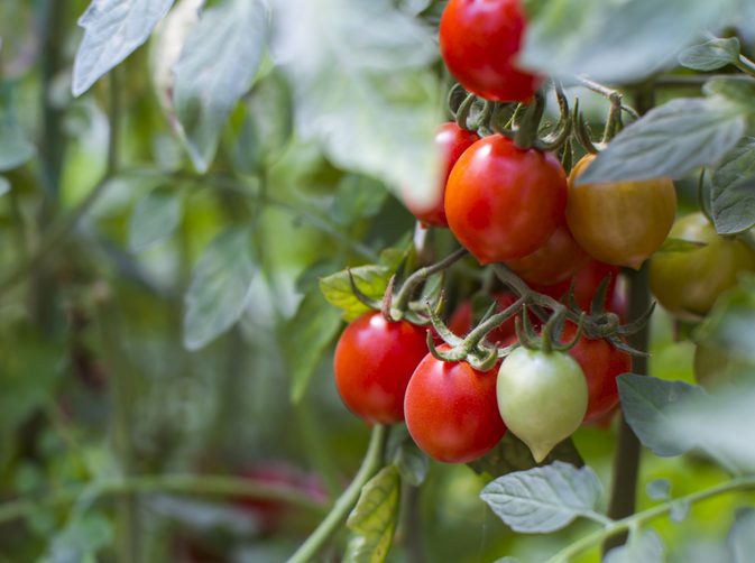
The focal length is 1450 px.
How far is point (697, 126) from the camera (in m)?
0.391
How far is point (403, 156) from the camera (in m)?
0.353
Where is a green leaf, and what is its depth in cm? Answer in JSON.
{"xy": [669, 142], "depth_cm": 38.8}
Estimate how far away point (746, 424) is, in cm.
35.0
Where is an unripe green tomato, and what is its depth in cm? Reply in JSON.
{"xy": [541, 397], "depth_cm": 42.0}
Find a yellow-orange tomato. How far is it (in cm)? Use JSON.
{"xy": [620, 217], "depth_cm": 43.5}
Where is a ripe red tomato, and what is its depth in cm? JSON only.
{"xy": [505, 199], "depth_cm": 43.2}
